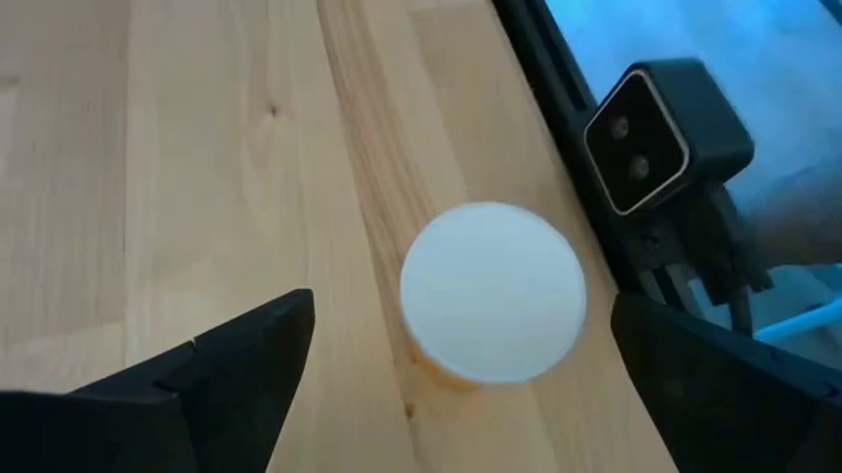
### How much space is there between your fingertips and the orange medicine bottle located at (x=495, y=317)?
0.8 cm.

